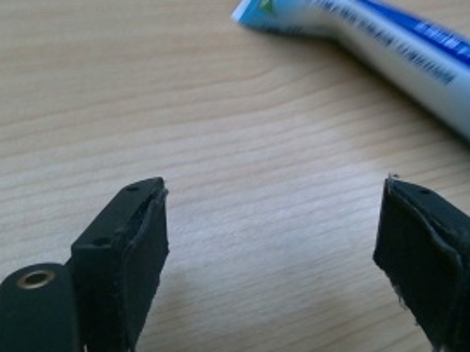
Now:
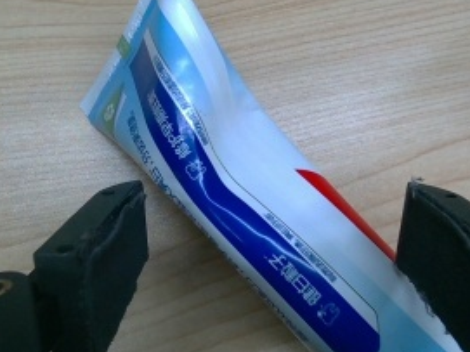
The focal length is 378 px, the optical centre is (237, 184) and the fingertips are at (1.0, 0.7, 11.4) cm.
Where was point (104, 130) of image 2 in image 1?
[259, 20]
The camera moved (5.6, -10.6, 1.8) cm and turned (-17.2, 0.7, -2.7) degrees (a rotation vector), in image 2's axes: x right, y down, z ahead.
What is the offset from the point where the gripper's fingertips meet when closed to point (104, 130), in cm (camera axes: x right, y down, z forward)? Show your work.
In image 1: (259, 20)
Lens distortion: small
Without the rotation = (259, 20) rotated by (17.2, -0.7, 2.7) degrees = (271, -139)
Parallax in y = -139 - 130 = -269 px
Pixels from centre = -139 - 184 = -323 px
Depth = (focal length * move down - pixels from centre * move ahead) / parallax = (378 * (-10.6) - (-323) * 1.8) / (-269) = (-4006.8 - (-581.4)) / (-269) = -3425.4 / (-269) = 12.7 cm
Right of the camera = (x - centre x) * depth / focal length = (104 - 237) * 12.7 / 378 = -4.5 cm
Down from the camera = (y - centre y) * depth / focal length = (130 - 184) * 12.7 / 378 = -1.8 cm
From the fingertips = (right, down, depth) - fingertips = (-4.5, -1.8, 12.7) - (1.0, 0.7, 11.4) = (-5.5, -2.5, 1.3) cm
Between the fingers? no
